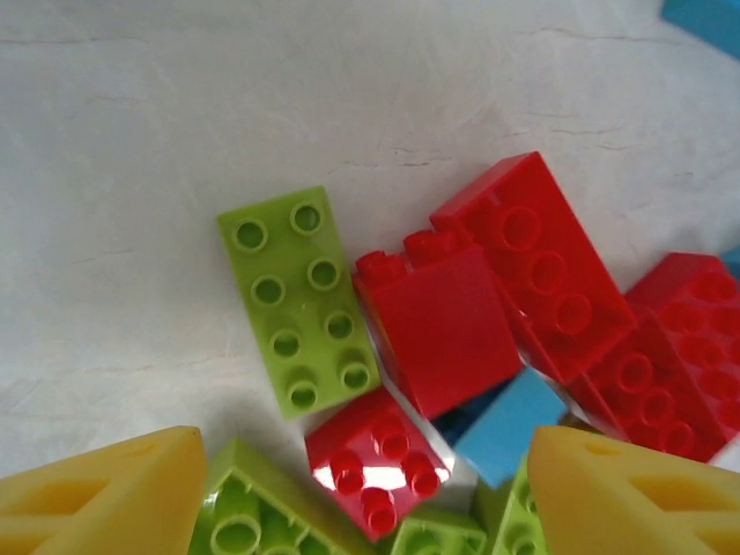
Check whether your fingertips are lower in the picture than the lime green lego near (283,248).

yes

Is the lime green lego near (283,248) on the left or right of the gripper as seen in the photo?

left

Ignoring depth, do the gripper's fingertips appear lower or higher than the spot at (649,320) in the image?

lower

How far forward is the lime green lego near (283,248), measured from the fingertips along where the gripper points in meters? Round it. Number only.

0.05

